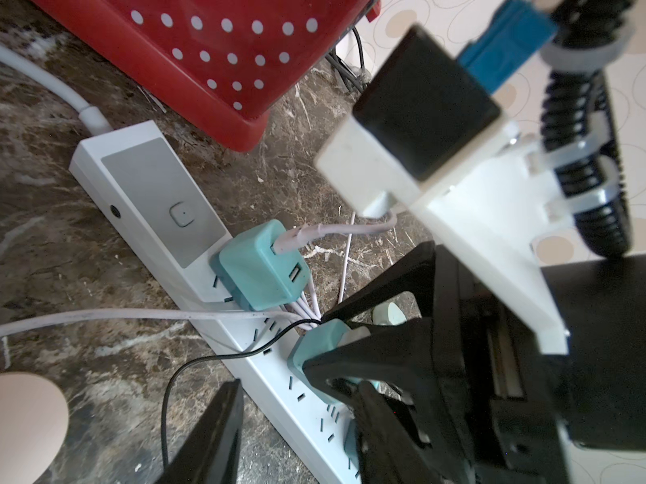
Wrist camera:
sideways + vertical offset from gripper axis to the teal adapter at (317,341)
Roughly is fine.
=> Right by 0.01 metres, down by 0.03 metres.
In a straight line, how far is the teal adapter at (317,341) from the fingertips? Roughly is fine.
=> 0.06 metres.
